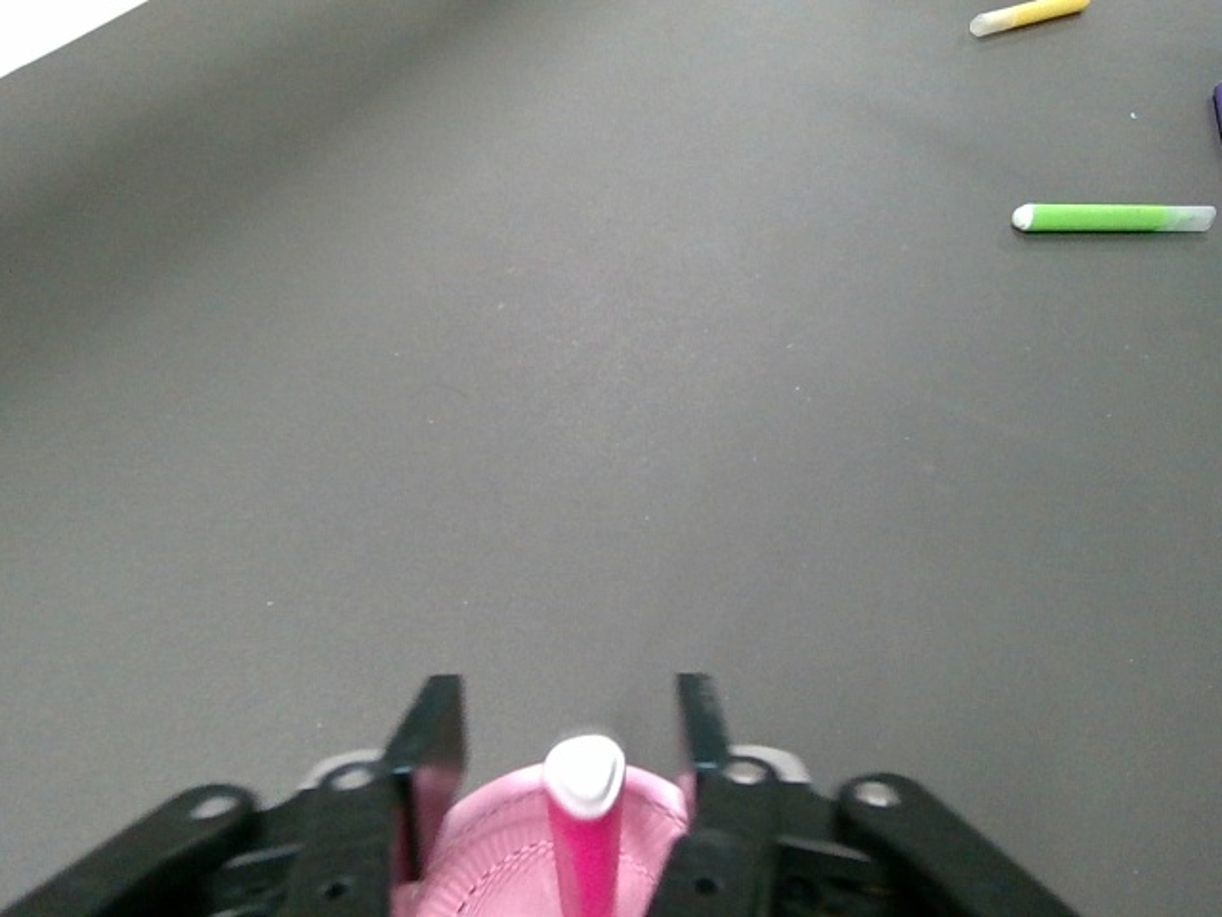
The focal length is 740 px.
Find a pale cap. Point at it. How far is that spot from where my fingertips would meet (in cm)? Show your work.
Where the fingertips would meet: at (570, 746), depth ≈ 16.4 cm
Pale cap: at (585, 770), depth ≈ 16.2 cm
Ahead = object depth - fingertip depth = 16.2 - 16.4 = -0.2 cm
Right of the fingertips ≈ 0.3 cm
Down from the fingertips ≈ 0.5 cm
Distance = √(ahead² + right² + down²) = √((-0.2)² + 0.3² + 0.5²) = 0.6 cm
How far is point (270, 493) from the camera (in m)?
0.310
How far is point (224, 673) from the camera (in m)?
0.268
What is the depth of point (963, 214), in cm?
45.8
